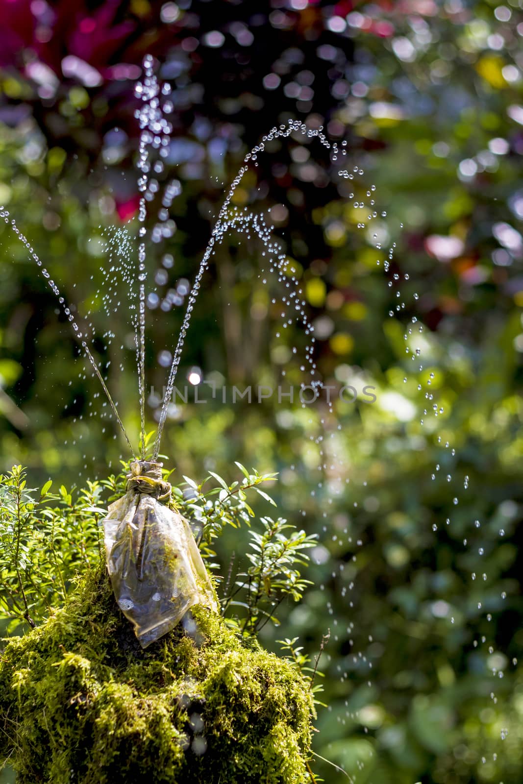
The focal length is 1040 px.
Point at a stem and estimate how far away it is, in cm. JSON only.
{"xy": [17, 552], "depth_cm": 95.4}
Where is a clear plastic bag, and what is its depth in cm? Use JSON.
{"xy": [153, 557], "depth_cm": 90.6}
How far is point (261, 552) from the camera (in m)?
0.986
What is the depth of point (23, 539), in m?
0.991
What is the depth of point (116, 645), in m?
0.893
